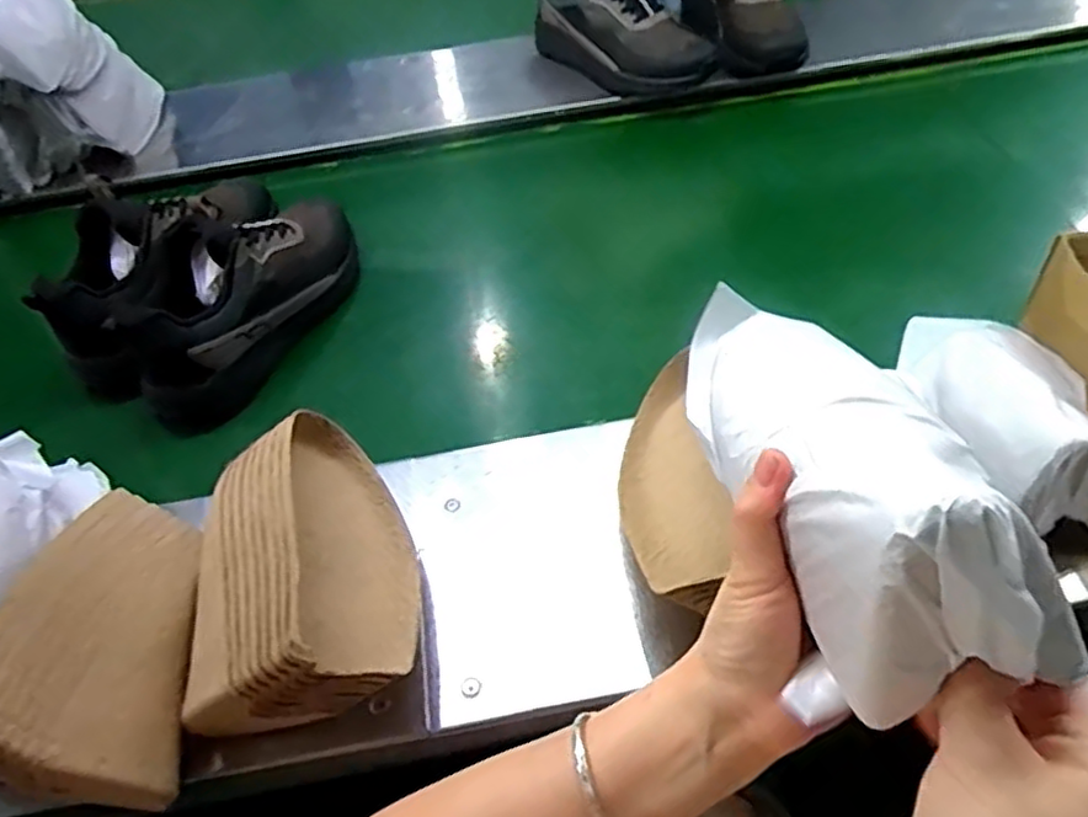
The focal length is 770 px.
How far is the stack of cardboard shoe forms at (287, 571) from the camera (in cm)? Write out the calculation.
Opposite edges: (301, 409), (301, 725)
Real size across the line of sight ≈ 21.3 cm
Apparent size = 725 - 409 = 316 px
Depth = focal length × real size / apparent size = 770 × 21.3 / 316 = 51.9 cm
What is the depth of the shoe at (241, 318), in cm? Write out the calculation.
Opposite edges: (338, 204), (150, 408)
Real size across the line of sight ≈ 28.2 cm
Apparent size = √((338 - 150)² + (408 - 204)²) = 277 px
Depth = focal length × real size / apparent size = 770 × 28.2 / 277 = 78.4 cm
